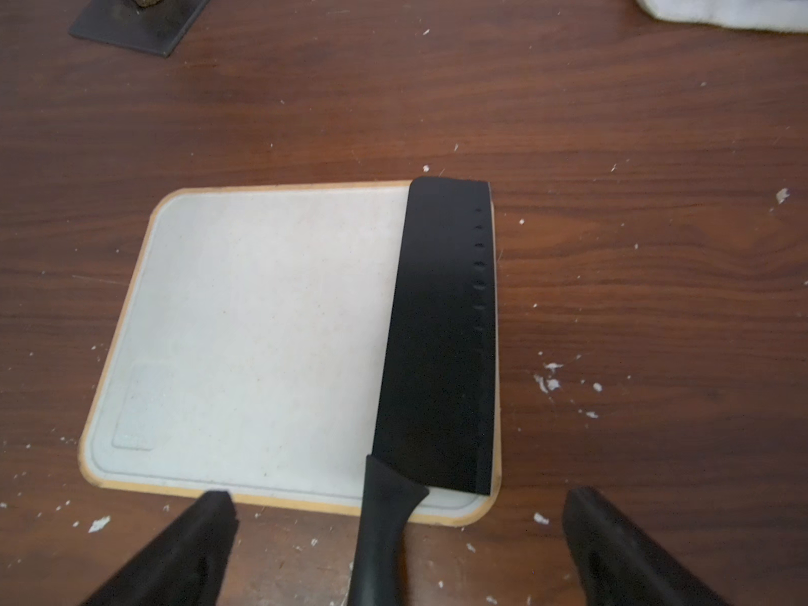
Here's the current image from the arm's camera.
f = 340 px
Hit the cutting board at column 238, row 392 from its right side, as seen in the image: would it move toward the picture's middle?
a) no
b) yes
a
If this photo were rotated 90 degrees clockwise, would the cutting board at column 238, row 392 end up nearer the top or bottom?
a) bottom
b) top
b
